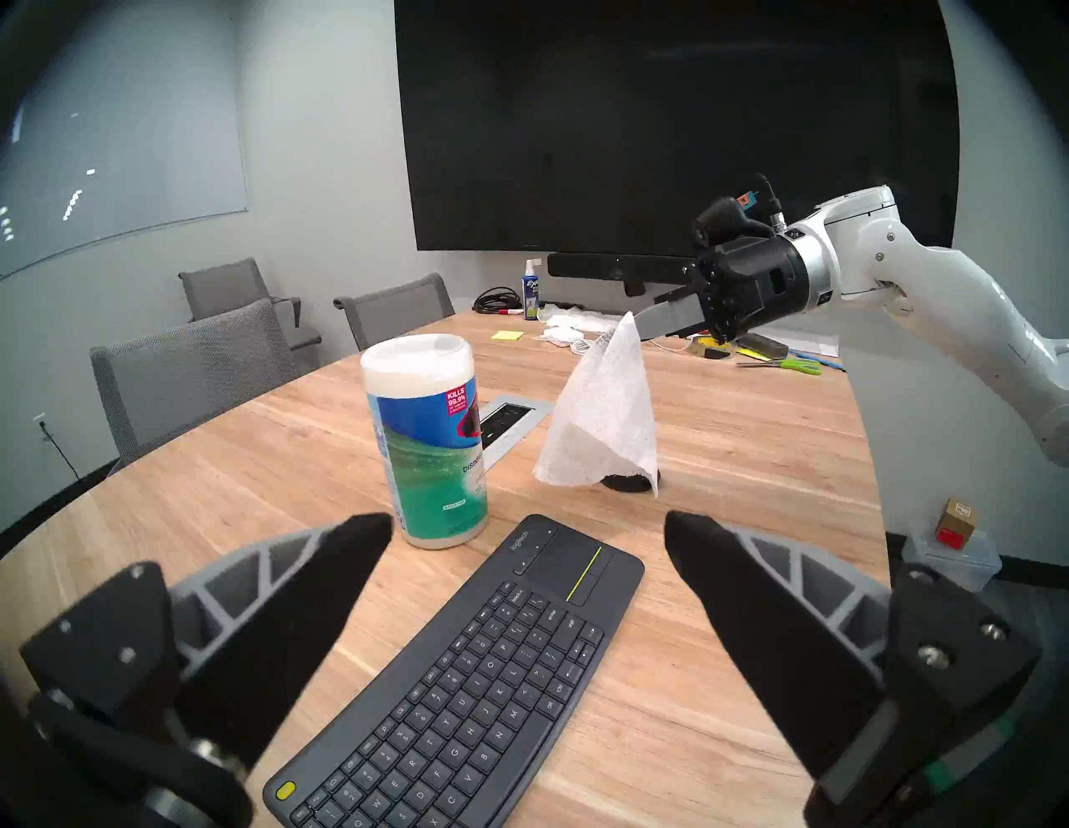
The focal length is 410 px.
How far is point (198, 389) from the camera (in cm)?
85.7
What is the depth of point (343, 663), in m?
0.317
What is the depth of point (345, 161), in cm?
169.0
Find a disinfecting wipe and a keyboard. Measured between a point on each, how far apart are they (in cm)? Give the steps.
Disinfecting wipe: pixel (417, 377), depth ≈ 34.6 cm
Keyboard: pixel (443, 743), depth ≈ 24.7 cm
Gap in the image plane ≈ 25.8 cm
Depth gap = 34.6 - 24.7 = 9.9 cm
Straight-line distance = sqrt(gap in the image plane^2 + depth gap^2) = sqrt(25.8^2 + 9.9^2) = 27.6 cm
